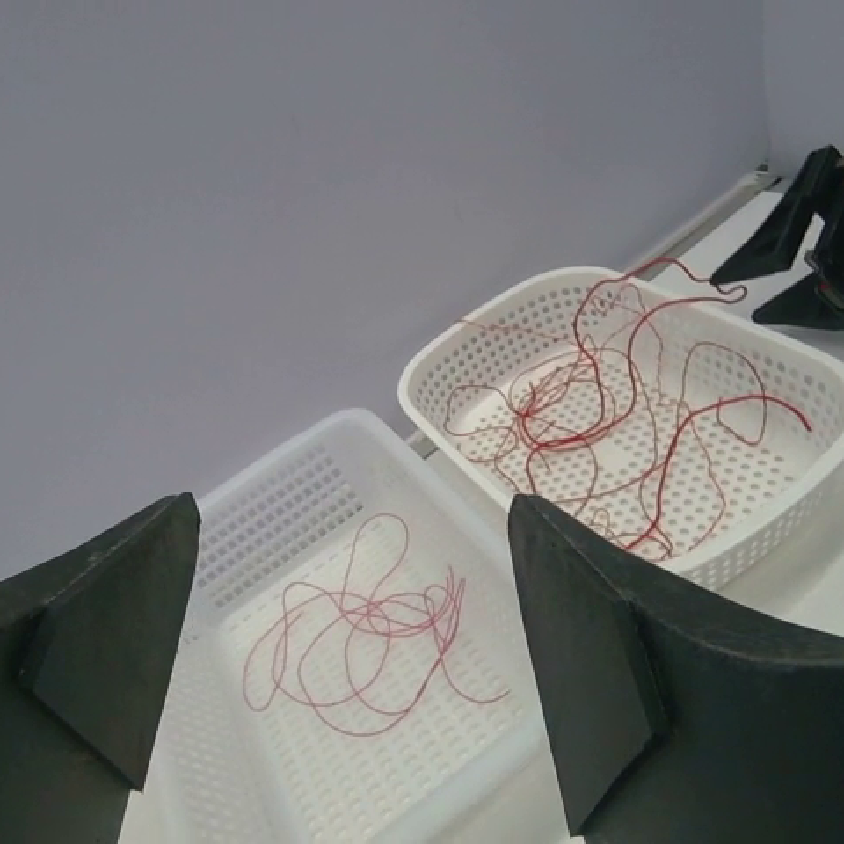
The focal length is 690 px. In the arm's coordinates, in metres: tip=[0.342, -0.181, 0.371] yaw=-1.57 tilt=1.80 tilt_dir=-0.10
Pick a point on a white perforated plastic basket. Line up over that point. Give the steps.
White perforated plastic basket: at (247, 774)
Where the gripper would land: below the image
Gap right in the image: about -0.234 m
Gap up in the image: about 0.134 m
Image right, in the arm's axes = (cos(yaw), sin(yaw)) = (cos(-1.57), sin(-1.57)) = (0.001, -1.000)
Image up, in the arm's axes = (-sin(yaw), cos(yaw)) = (1.000, 0.001)
Move = gap right * image right + gap up * image up = -0.234 * (0.001, -1.000) + 0.134 * (1.000, 0.001) = (0.134, 0.234) m
New position = tip + move = (0.342, -0.181) + (0.134, 0.234) = (0.476, 0.053) m
Distance to move = sqrt(0.134^2 + 0.234^2) = 0.270 m
Lined up before moving (within 0.02 m)? 0.270 >= 0.02, so no
